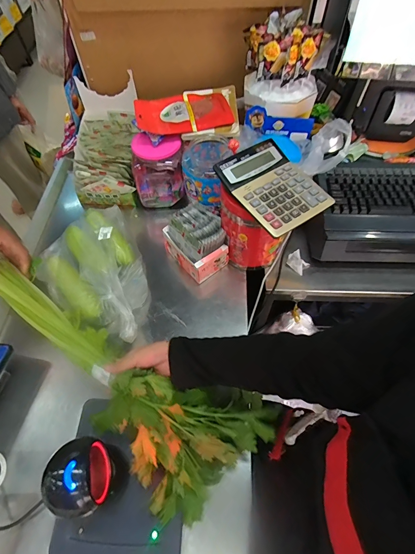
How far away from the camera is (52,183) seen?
885 mm

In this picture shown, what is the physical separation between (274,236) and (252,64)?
17.70 inches

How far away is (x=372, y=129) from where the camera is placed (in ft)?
2.447

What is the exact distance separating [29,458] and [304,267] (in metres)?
0.668

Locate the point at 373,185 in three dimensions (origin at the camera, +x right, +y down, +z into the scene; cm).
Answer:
(36.6, -20.1, 68.0)

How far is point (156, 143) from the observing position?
722mm

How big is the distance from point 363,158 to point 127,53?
2.104ft

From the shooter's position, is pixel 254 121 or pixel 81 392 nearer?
pixel 81 392

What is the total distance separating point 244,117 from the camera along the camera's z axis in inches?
29.76

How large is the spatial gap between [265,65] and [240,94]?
0.490ft

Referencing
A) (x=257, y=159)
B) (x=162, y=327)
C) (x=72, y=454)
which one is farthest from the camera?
(x=162, y=327)

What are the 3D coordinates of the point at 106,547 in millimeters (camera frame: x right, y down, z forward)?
(-154, 412, 470)

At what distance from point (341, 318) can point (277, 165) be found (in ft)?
1.613

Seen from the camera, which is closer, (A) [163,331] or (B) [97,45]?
(A) [163,331]

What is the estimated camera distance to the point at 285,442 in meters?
0.487

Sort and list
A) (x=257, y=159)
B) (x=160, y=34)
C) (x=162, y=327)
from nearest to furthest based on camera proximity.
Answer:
1. (x=257, y=159)
2. (x=162, y=327)
3. (x=160, y=34)

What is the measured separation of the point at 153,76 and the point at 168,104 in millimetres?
104

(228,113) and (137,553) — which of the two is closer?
(137,553)

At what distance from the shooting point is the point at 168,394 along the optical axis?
488mm

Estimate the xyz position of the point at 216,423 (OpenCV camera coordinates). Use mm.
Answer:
(13, 229, 484)

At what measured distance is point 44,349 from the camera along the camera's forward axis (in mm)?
646

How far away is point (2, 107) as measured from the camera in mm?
1043

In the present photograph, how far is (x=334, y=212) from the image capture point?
65.8 cm
